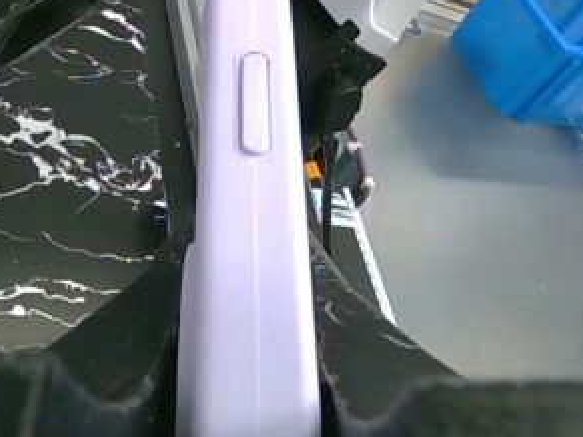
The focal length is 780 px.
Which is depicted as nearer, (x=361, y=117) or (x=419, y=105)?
(x=361, y=117)

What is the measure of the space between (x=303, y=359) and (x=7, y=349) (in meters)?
0.390

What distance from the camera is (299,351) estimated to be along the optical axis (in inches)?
2.88

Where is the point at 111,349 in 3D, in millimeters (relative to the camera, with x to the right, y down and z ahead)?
(-20, 14, 85)

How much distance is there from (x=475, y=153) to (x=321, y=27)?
33.4 centimetres

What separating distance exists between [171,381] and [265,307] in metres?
0.012

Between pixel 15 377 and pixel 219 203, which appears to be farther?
pixel 219 203

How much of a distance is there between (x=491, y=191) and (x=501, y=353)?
0.193 meters

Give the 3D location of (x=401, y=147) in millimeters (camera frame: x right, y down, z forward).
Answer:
(103, -68, 736)

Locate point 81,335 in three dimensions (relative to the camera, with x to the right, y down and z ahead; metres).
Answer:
(-0.024, 0.013, 0.090)

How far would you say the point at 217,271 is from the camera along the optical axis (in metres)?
0.079

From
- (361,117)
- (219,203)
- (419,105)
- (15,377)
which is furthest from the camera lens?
(419,105)

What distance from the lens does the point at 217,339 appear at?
0.074 m

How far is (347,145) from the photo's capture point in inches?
26.69

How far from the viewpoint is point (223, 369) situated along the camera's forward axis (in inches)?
2.85

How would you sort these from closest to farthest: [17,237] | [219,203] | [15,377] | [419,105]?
[15,377]
[219,203]
[17,237]
[419,105]

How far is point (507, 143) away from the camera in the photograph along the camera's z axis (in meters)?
0.838

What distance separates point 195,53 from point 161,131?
0.336 ft

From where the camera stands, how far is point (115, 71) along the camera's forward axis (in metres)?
0.611

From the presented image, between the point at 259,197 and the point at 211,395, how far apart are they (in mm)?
23

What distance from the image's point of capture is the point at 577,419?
0.114 feet

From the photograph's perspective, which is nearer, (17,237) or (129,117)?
(17,237)

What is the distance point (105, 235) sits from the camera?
0.509 meters
